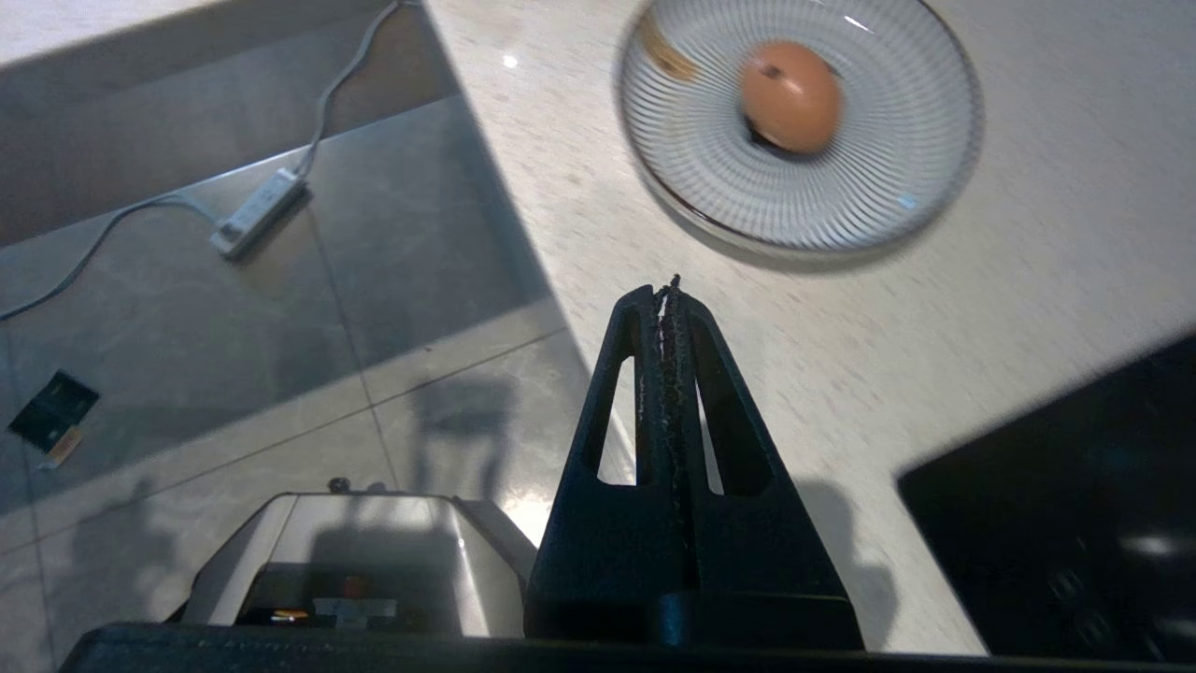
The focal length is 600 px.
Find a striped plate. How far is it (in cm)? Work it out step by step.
Position in the image: (896, 178)
Edges: (623, 129), (980, 129)
Size in pixels = 980 - 623 = 357 px
Actual size ~ 18.2 cm
Distance from the camera = focal length * actual size / size in pixels = 600 * 18.2 / 357 = 30.6 cm
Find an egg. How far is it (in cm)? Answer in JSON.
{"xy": [790, 96], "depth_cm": 29.6}
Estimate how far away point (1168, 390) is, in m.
0.27
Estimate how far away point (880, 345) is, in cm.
28.1
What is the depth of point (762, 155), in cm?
30.3
